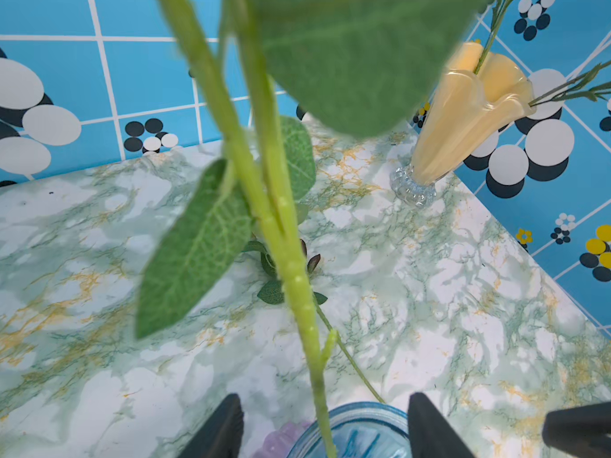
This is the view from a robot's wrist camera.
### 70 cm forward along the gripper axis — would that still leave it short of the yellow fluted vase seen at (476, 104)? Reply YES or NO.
NO.

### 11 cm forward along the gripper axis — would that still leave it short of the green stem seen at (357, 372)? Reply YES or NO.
YES.

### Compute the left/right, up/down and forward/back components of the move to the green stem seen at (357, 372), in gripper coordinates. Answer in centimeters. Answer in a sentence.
The fingertips will meet the green stem seen at (357, 372) after a gripper-frame move of 4.9 cm right, 22.8 cm down and 21.0 cm forward.

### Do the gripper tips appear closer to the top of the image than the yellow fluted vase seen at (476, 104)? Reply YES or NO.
NO.

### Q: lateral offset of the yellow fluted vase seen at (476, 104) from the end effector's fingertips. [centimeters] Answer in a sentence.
Measured left/right from the fingertips, the yellow fluted vase seen at (476, 104) sits 20.2 cm right.

